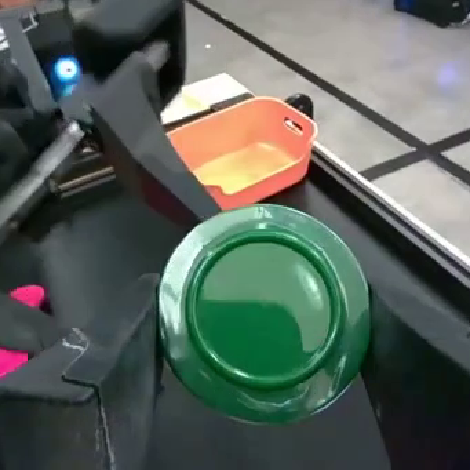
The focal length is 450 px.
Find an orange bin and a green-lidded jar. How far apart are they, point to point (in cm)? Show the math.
Orange bin: pixel (243, 148), depth ~ 53.3 cm
Green-lidded jar: pixel (263, 298), depth ~ 9.1 cm
Offset in the image plane ~ 10.2 cm
Depth offset = 53.3 - 9.1 = 44.2 cm
Total distance = sqrt(offset in the image plane**2 + depth offset**2) = sqrt(10.2**2 + 44.2**2) = 45.4 cm
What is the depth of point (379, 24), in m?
2.96
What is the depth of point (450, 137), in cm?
195.9
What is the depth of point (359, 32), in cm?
289.9
